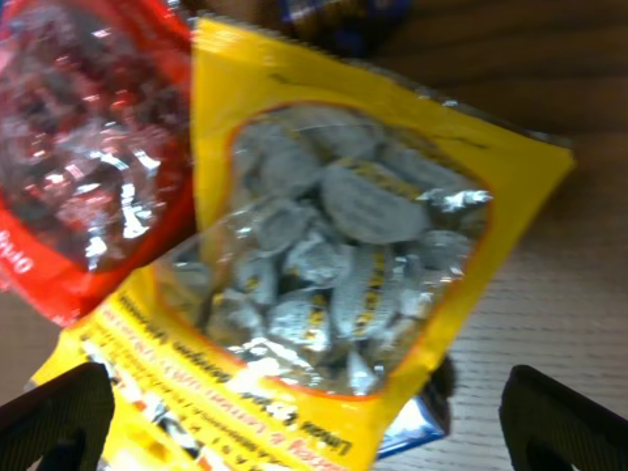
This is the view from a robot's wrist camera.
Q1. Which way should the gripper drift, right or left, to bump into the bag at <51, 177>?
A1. Left

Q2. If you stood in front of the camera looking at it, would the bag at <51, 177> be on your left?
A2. No

